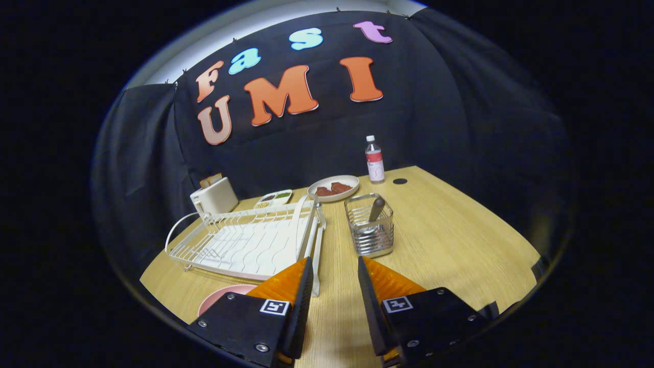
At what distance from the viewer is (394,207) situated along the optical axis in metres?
0.398

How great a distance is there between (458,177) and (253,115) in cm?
105.5

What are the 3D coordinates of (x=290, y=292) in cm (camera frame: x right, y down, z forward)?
(-2.6, 7.2, 8.4)

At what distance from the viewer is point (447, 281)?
0.504ft

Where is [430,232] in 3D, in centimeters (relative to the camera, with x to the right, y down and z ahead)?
(18.5, 9.1, 26.7)

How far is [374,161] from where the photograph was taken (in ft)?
1.750

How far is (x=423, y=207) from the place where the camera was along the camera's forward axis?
1.171 feet

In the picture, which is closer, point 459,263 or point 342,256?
point 459,263

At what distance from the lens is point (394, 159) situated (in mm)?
718

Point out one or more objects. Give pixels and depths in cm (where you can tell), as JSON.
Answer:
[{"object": "bottle", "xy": [374, 160], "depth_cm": 53.2}, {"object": "wire basket", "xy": [369, 225]}, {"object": "tabletop", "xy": [449, 245], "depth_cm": 21.7}, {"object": "dish rack", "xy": [245, 240], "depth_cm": 37.8}, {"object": "toaster", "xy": [213, 197], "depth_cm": 53.3}]

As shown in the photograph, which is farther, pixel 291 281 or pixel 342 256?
pixel 342 256

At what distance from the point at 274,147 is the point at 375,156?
476 millimetres

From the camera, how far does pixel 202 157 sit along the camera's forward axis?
2.547 feet

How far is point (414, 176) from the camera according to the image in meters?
0.552

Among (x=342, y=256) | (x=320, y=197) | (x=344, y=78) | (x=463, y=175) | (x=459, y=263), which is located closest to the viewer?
(x=459, y=263)

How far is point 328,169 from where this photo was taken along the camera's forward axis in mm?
761

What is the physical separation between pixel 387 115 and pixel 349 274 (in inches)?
27.25

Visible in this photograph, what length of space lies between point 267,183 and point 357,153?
48.1 centimetres
